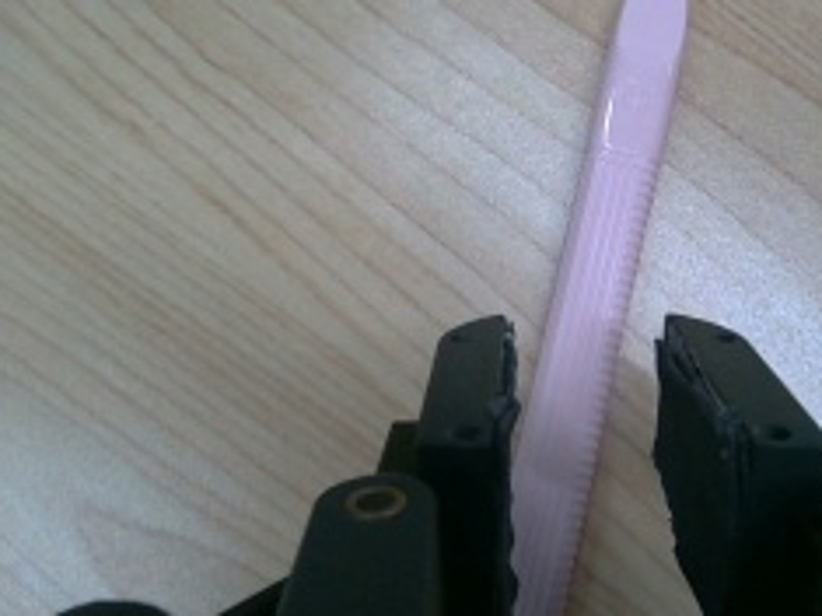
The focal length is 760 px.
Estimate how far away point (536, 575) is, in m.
0.123
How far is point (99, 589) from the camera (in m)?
0.130
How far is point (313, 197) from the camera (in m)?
0.136
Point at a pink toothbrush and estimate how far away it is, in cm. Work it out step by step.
Pixel: (554, 467)
Edge pixels: (555, 291), (626, 307)
Span in pixels = sqrt((626 - 555)^2 + (307 - 291)^2) = 73 px
True span ≈ 1.2 cm
Distance = focal length * true span / span in pixels = 760 * 1.2 / 73 = 12.5 cm
